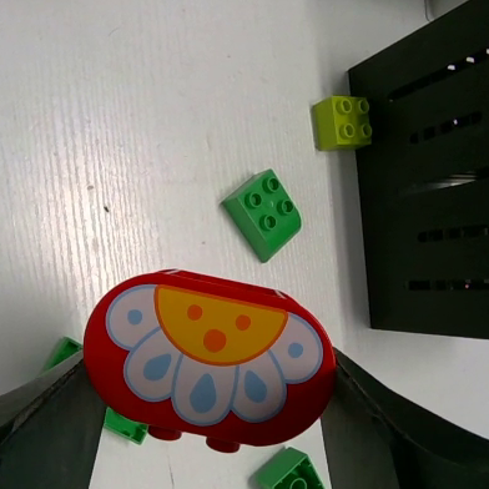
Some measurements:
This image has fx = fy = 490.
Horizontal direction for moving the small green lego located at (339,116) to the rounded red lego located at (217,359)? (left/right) left
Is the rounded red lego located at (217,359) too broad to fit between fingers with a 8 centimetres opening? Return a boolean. false
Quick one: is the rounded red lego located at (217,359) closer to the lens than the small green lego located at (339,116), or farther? closer
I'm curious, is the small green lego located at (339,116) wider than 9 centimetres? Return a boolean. false
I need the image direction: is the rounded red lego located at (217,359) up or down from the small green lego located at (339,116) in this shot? down
